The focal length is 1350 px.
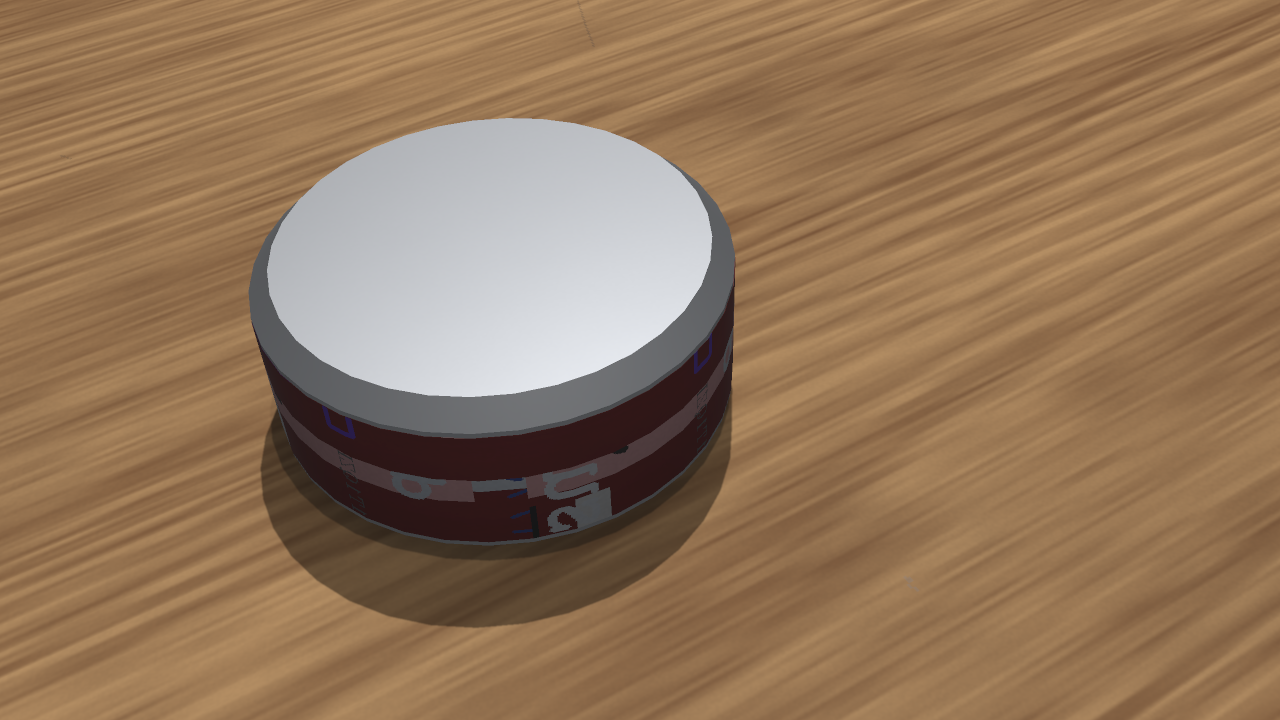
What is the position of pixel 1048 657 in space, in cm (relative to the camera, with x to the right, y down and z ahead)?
(6.4, 4.7, 21.2)

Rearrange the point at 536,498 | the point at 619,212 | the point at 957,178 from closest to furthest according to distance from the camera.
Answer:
the point at 536,498 < the point at 619,212 < the point at 957,178

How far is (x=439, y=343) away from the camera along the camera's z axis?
21.7 cm

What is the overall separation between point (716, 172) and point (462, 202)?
0.082 m

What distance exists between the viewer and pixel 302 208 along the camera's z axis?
244 millimetres

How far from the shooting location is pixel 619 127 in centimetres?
32.2

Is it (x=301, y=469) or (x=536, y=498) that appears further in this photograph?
(x=301, y=469)

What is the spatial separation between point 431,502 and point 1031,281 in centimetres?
13.4

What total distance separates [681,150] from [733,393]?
0.081 m

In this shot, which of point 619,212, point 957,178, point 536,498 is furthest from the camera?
point 957,178

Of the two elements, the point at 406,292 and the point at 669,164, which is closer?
the point at 406,292

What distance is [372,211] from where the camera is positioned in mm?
243

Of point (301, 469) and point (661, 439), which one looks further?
point (301, 469)

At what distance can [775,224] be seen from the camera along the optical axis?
0.293 meters

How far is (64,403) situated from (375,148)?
77 millimetres

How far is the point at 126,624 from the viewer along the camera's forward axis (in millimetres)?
221

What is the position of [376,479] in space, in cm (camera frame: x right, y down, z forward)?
(-4.3, 1.9, 22.0)

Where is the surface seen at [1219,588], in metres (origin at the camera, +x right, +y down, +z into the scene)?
(0.094, 0.037, 0.220)

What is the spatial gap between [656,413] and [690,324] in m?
0.016

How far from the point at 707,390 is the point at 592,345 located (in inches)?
1.02

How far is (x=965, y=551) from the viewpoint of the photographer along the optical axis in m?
0.227

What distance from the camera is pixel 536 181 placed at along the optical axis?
9.76 inches

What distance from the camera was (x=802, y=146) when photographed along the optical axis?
0.315 m
